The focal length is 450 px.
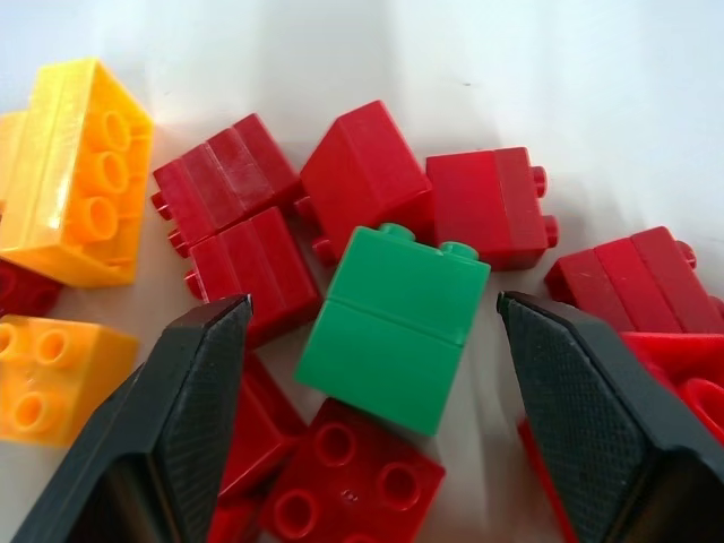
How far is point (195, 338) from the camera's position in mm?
72

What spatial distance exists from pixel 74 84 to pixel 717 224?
0.175m

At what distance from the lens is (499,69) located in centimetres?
13.9

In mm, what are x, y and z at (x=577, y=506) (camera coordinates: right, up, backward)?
(34, -37, -69)

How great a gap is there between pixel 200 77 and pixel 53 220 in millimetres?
75

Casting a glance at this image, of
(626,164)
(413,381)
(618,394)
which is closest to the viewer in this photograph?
(618,394)

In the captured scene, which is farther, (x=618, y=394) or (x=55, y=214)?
(x=55, y=214)

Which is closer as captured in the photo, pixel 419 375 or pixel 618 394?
pixel 618 394

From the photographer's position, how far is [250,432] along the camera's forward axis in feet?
0.317

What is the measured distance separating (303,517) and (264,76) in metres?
0.131

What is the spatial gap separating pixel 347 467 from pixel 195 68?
0.137 m

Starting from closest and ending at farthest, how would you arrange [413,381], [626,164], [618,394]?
[618,394] → [413,381] → [626,164]

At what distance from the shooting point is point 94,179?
0.114 m

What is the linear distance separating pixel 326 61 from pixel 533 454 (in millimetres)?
130

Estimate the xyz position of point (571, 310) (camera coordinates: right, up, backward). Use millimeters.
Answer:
(40, -7, -82)

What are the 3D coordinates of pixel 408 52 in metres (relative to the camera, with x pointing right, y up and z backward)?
(0.017, 0.071, -0.144)

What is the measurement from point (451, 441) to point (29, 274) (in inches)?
4.58

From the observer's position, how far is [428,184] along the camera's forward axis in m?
0.101

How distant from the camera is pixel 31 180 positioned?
10.8cm

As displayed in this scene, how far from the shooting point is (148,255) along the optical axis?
0.429 feet

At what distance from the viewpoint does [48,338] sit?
0.104m

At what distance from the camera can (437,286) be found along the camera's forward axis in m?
0.094
